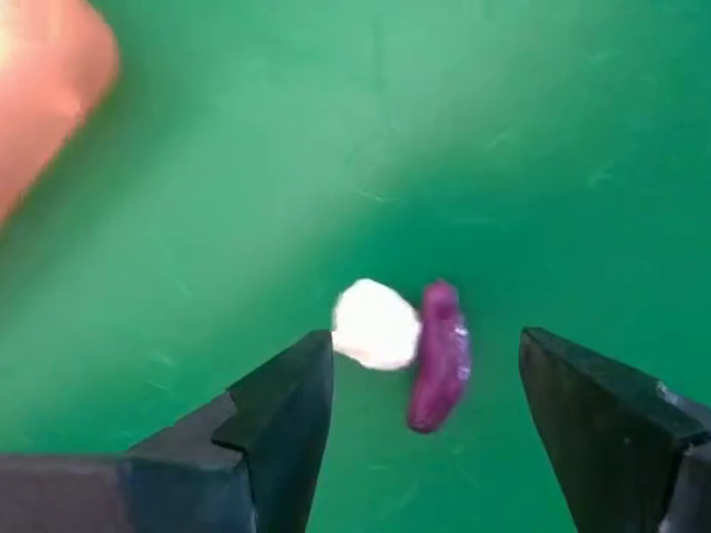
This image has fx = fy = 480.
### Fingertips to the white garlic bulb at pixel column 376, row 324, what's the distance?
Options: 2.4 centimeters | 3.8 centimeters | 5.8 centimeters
5.8 centimeters

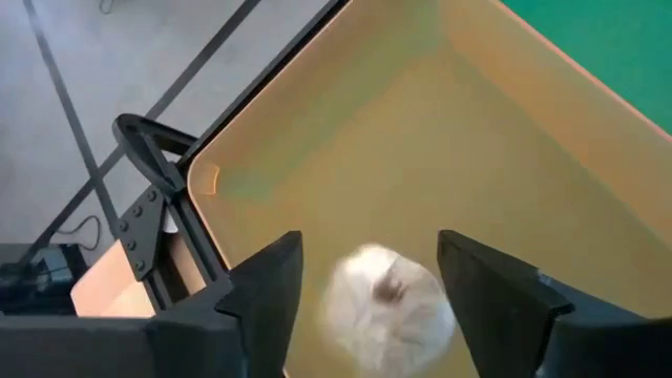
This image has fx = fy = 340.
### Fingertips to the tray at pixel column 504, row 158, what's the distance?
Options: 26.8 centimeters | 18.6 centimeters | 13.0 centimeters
13.0 centimeters

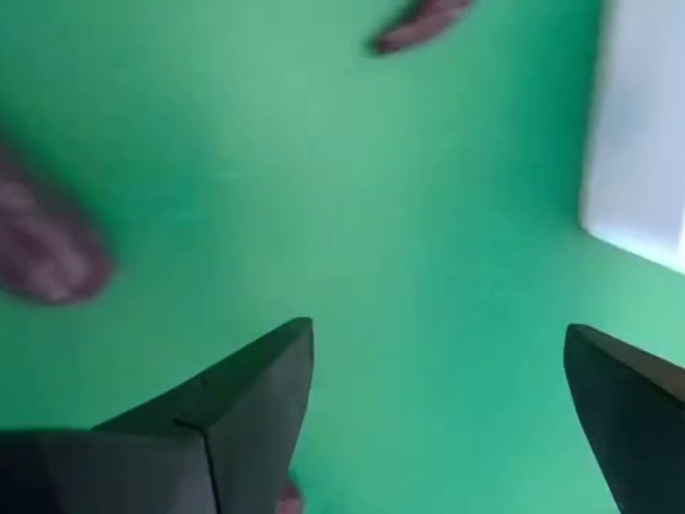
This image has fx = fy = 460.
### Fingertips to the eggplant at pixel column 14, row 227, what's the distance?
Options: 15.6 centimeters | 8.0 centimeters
15.6 centimeters

